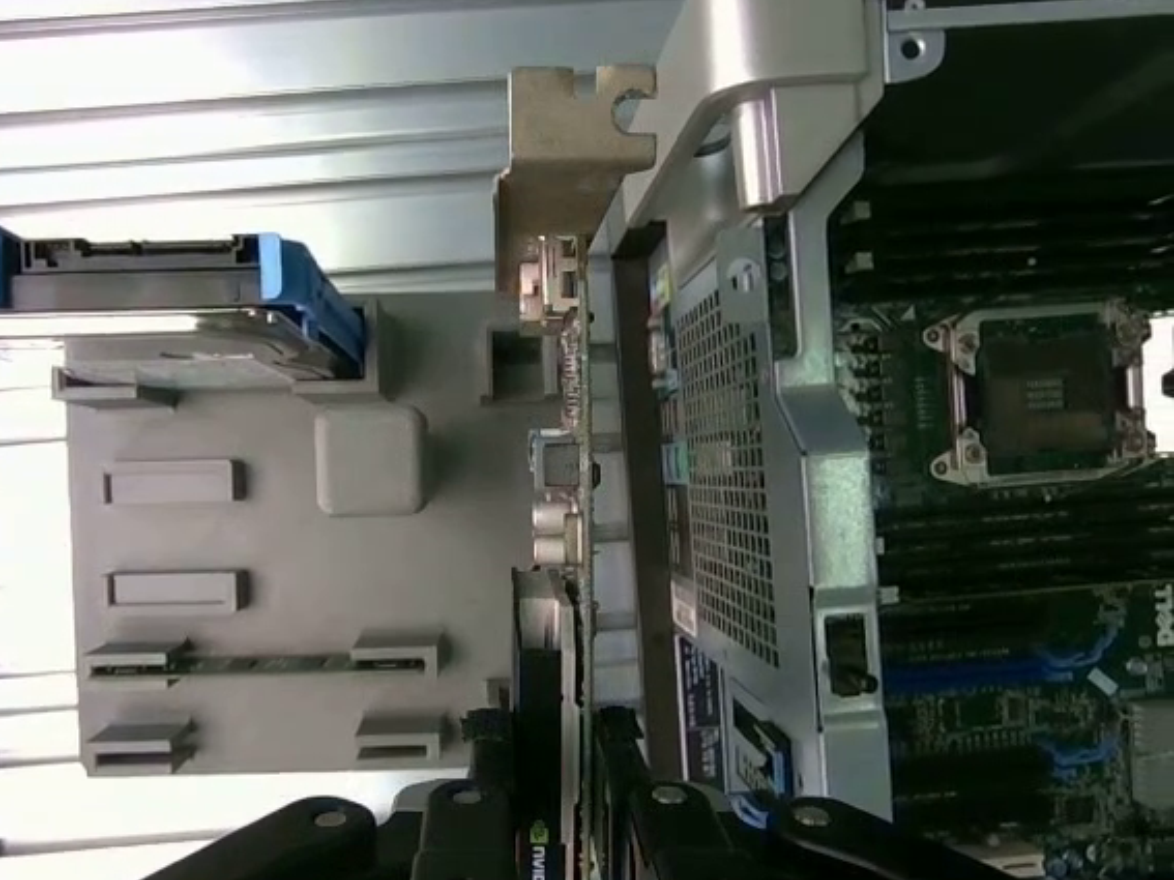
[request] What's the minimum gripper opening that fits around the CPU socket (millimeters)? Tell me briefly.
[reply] About 82 mm.
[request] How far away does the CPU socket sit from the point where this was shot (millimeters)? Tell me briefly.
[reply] 345 mm, roughly.
